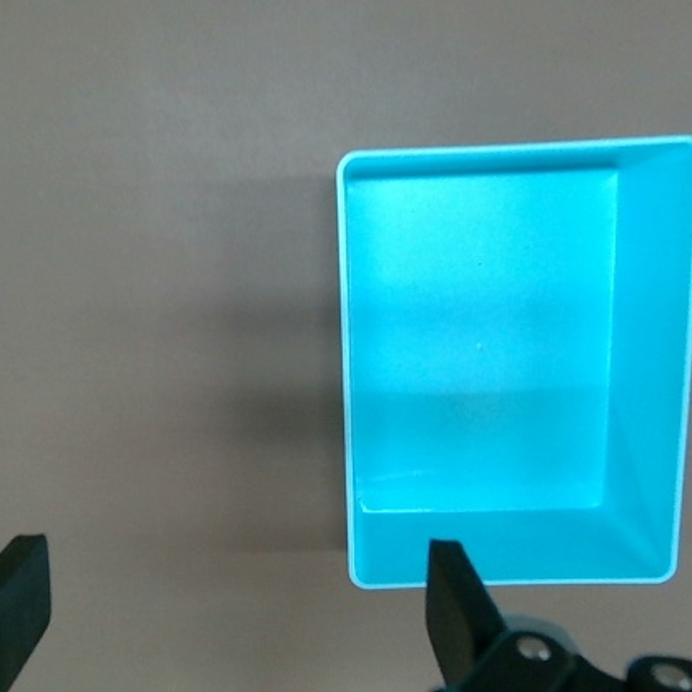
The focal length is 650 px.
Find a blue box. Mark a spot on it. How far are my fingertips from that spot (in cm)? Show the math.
Where the fingertips would meet: pixel (244, 556), depth ≈ 16.4 cm
Blue box: pixel (521, 276), depth ≈ 53.2 cm
Forward = object depth - fingertip depth = 53.2 - 16.4 = 36.8 cm
Right of the fingertips ≈ 20.5 cm
Down from the fingertips ≈ -9.7 cm
Straight-line distance = √(forward² + right² + down²) = √(36.8² + 20.5² + (-9.7)²) = 43.2 cm
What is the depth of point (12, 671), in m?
0.13
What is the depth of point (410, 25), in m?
0.50
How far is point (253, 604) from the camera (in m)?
0.60
